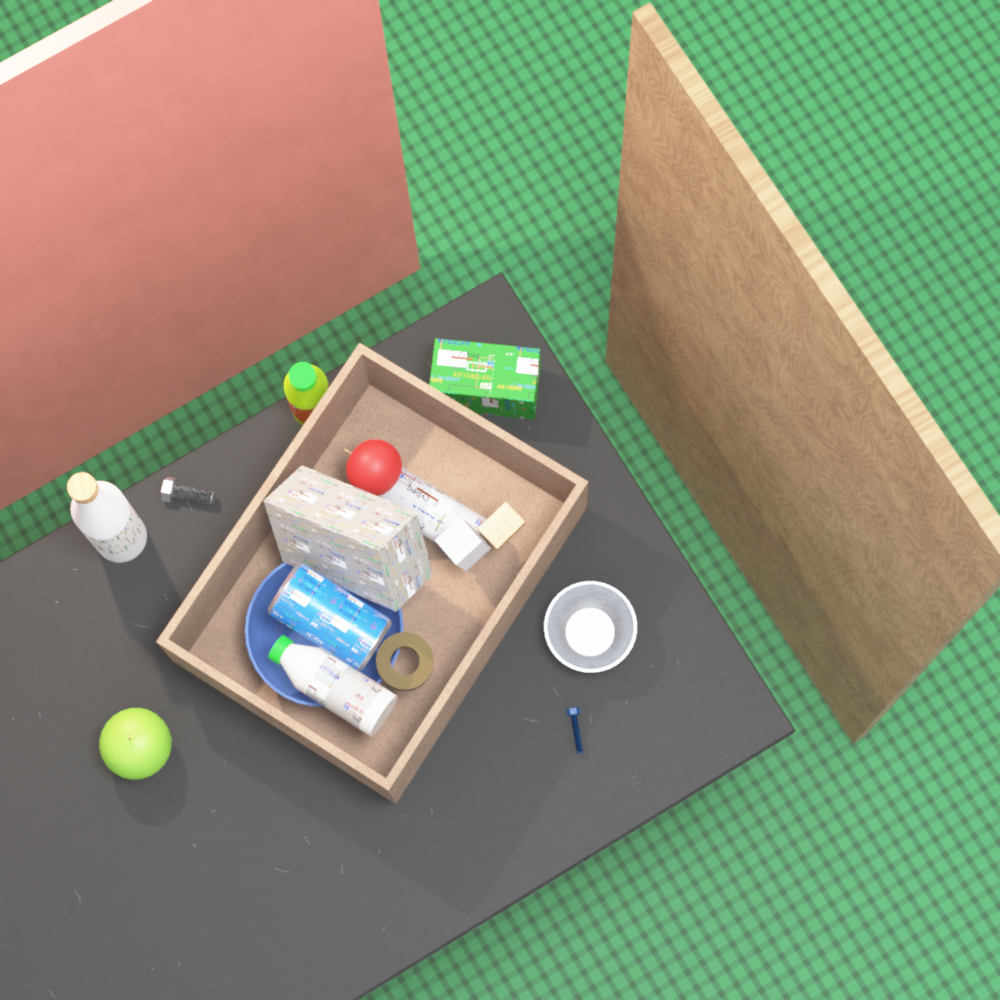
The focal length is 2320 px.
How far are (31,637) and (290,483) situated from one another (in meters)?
0.363

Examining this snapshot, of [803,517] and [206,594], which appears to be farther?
[803,517]

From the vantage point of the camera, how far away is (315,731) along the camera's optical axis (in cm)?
259.9

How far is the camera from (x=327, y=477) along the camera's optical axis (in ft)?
8.304

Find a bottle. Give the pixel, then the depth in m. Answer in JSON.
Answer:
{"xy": [335, 684], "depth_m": 2.495}

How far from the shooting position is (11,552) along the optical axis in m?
3.329

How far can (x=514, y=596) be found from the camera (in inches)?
99.04

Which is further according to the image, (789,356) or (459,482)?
(459,482)

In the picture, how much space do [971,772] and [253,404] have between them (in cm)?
114.7

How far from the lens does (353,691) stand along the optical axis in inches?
98.12

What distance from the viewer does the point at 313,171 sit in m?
2.894

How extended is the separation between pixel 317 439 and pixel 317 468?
0.065 meters

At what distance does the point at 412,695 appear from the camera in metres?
2.606

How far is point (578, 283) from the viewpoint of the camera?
11.191 ft

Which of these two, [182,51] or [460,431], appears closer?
[182,51]

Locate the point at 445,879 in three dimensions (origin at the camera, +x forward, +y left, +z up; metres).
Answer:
(2.558, 0.060, -0.418)

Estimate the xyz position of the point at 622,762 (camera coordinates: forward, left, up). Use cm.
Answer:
(258.6, -13.6, -29.2)

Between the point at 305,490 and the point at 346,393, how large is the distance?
15.2cm
